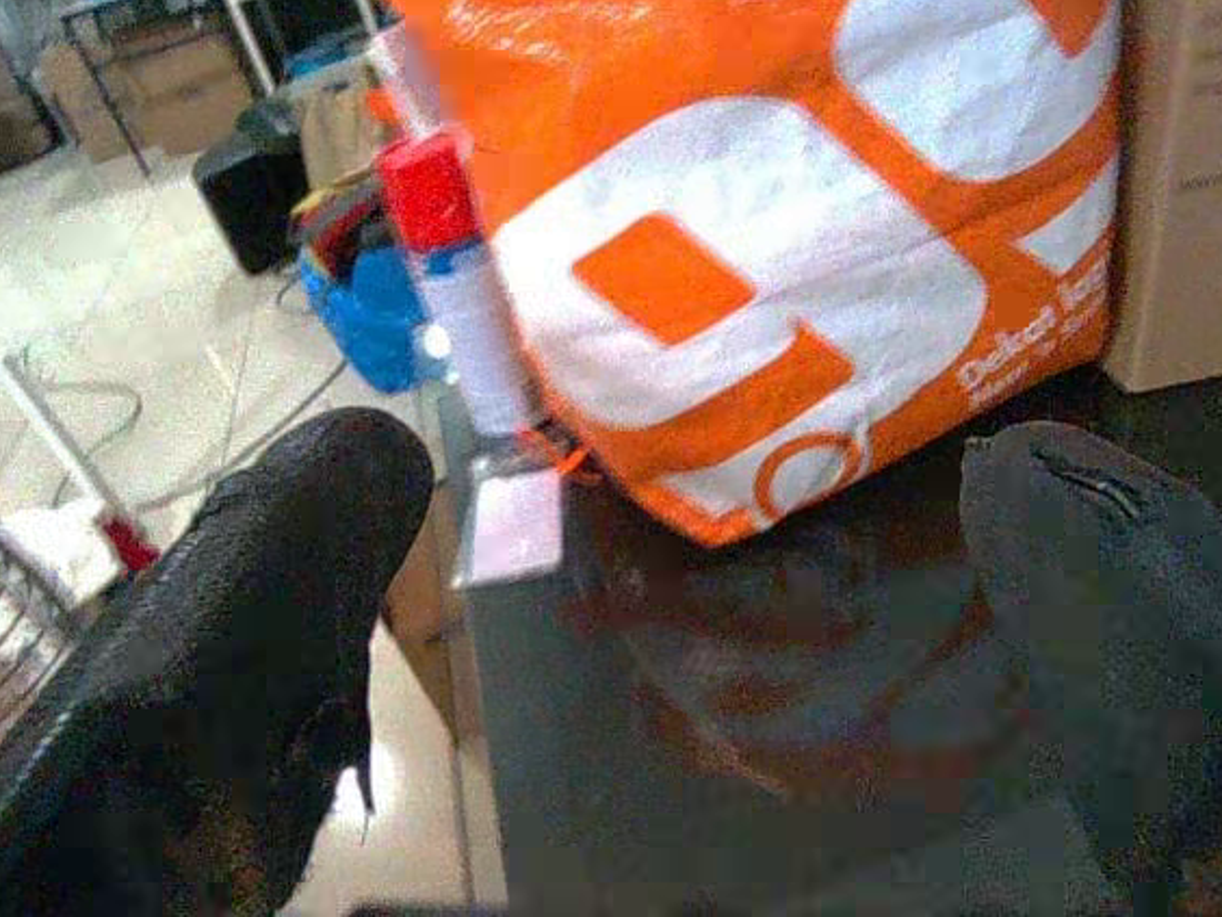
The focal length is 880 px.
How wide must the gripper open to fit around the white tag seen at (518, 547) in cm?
5.0 cm

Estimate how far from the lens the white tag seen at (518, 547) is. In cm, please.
48.1 cm

